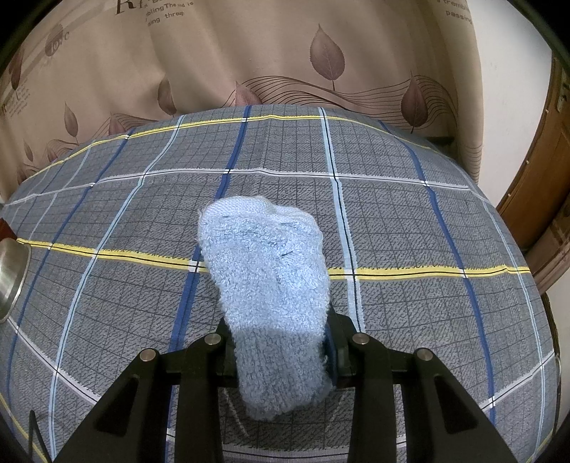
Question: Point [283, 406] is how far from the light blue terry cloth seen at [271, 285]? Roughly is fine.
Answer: 5 centimeters

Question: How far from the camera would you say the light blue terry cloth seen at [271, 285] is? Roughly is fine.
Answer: 9 centimeters

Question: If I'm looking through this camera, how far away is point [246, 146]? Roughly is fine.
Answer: 24 centimeters

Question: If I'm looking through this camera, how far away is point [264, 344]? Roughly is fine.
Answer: 7 centimeters

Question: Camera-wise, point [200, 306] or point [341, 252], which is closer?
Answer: Point [200, 306]

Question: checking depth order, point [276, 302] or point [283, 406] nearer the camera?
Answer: Point [283, 406]

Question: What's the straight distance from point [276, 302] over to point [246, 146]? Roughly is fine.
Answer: 20 centimeters

